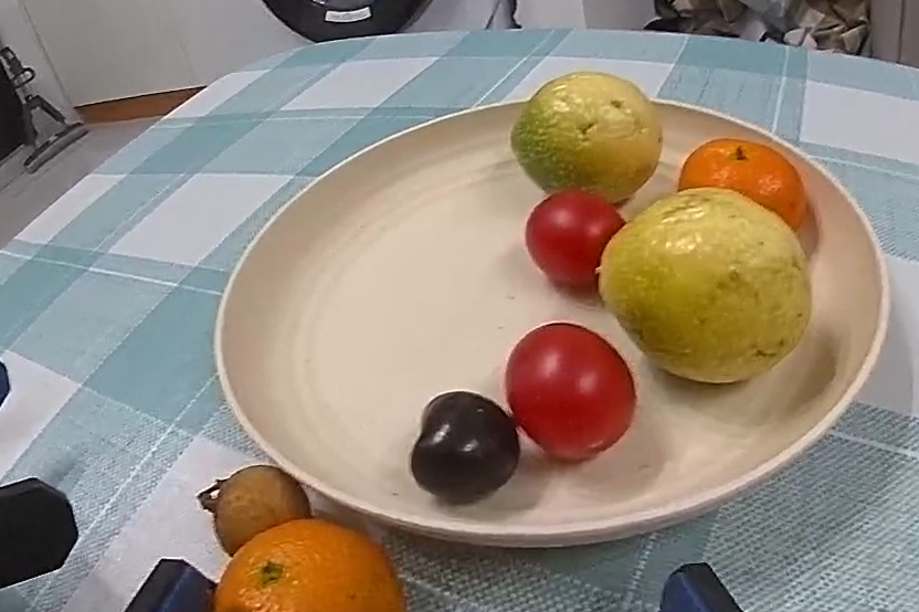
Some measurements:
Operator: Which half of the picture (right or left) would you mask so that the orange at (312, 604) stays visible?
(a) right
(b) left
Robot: a
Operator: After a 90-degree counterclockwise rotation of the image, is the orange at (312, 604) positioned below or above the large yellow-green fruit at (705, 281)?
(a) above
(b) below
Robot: b
